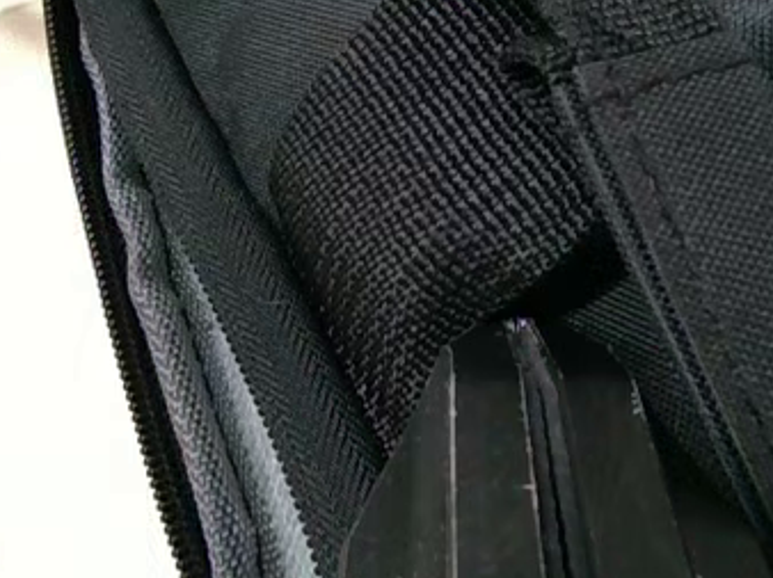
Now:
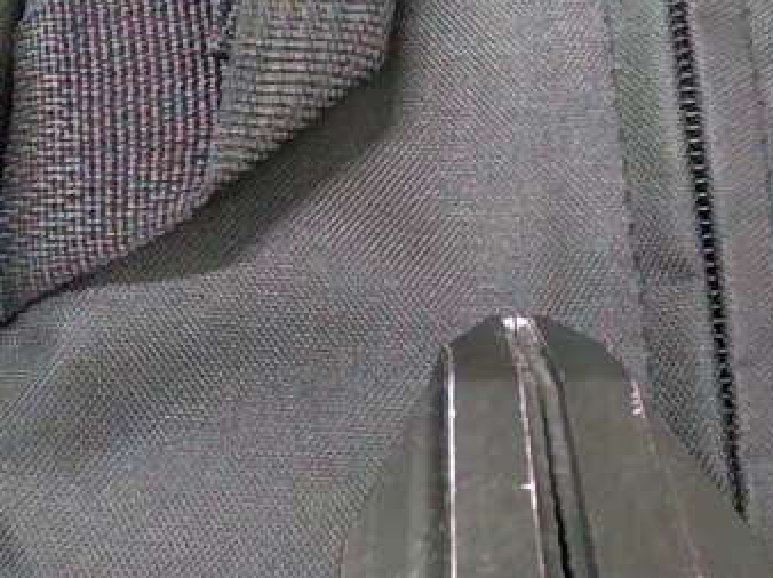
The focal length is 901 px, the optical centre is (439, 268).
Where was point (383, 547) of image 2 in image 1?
on the gripper
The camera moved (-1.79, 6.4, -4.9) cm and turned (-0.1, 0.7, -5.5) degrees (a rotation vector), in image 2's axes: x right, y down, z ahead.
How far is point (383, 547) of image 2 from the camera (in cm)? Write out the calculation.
In image 1: it moves with the camera, so can't triangulate
Depth ~ 6.5 cm
